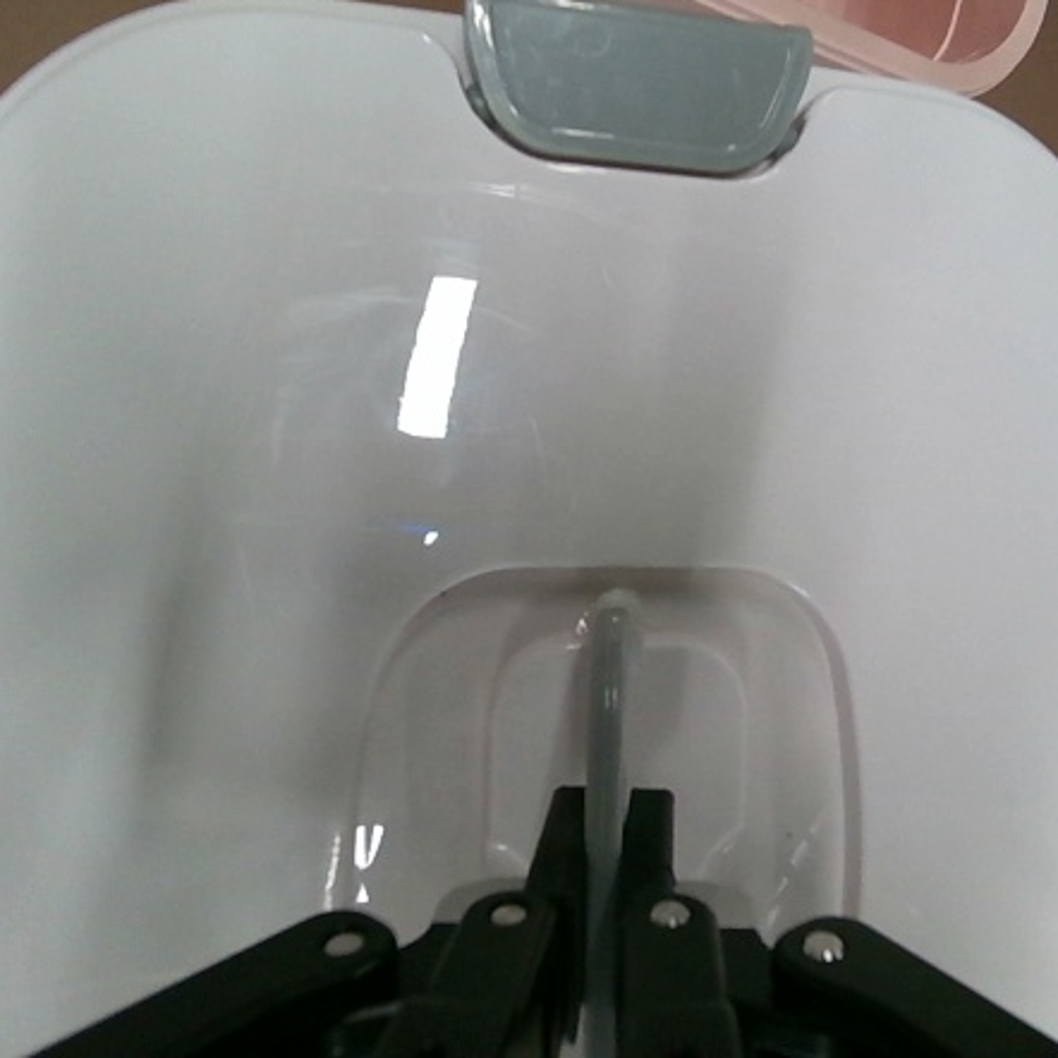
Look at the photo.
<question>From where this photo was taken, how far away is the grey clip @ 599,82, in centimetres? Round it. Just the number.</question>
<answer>16</answer>
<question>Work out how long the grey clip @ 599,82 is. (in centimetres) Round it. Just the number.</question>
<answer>6</answer>
